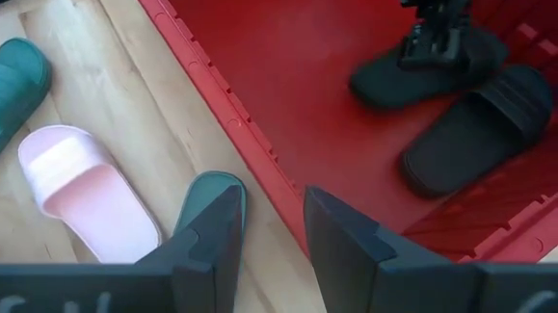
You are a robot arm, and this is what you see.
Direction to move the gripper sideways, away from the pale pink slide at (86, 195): right.
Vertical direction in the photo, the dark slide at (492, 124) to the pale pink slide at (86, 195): down.
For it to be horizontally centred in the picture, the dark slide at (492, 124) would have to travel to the left.
